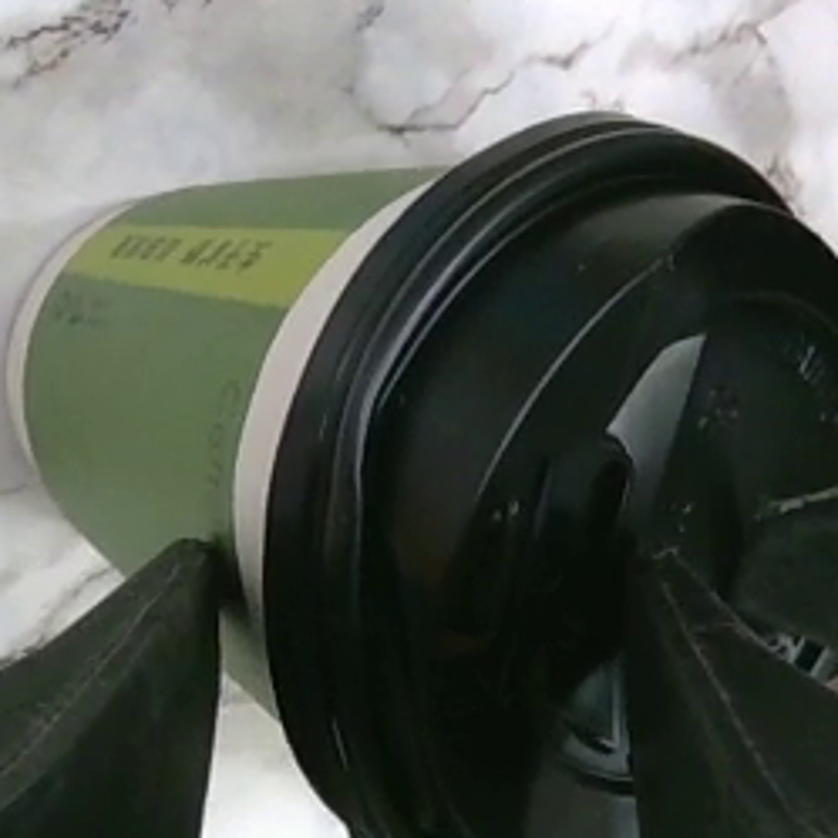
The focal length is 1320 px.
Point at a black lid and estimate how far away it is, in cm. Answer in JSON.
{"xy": [594, 351], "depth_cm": 13.0}
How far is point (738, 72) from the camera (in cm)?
30.7
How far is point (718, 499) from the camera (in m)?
0.151
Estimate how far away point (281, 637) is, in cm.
13.4
